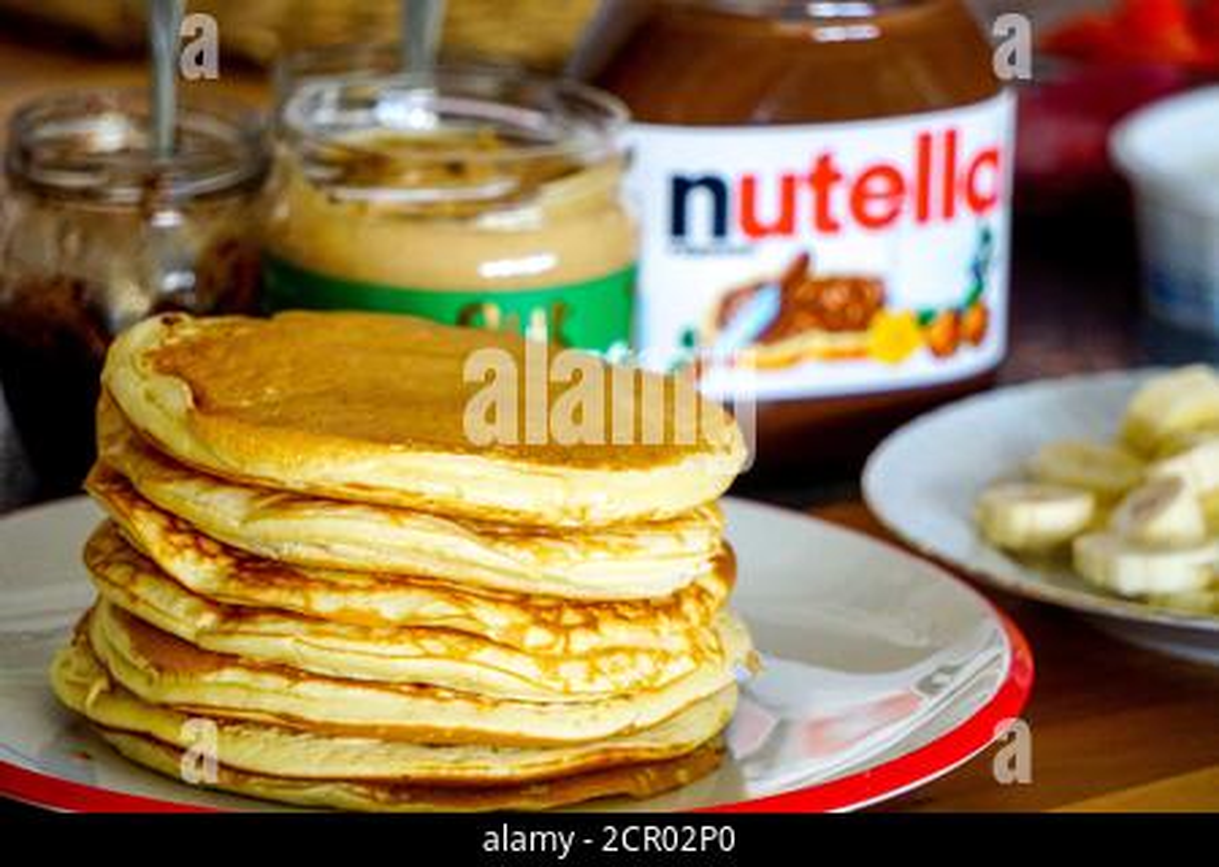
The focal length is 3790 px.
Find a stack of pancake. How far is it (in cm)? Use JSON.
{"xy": [399, 570], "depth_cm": 65.8}
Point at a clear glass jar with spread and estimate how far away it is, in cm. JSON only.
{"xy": [456, 204], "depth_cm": 80.8}
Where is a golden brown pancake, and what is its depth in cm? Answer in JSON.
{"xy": [367, 751], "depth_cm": 66.4}
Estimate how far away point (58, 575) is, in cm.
75.4
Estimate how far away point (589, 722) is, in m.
0.670
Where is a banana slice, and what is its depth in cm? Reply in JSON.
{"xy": [1033, 516], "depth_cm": 79.3}
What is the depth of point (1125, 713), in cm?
74.7
